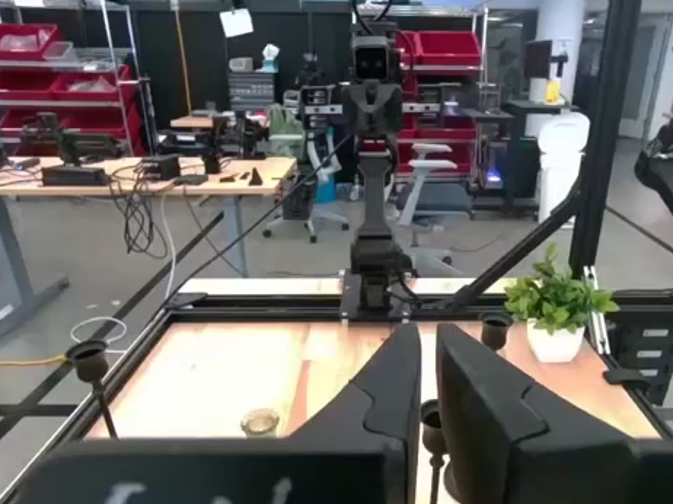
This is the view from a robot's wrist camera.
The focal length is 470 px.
What's the lateral misalignment of the black holder @ (x=86, y=354) relative to the jaws (cm)? Tell me briefly.

27.0 cm left or so.

vertical gripper-frame offset to the black holder @ (x=86, y=354) (cm)? Answer in a sentence.

Shift 15.3 cm down to line up.

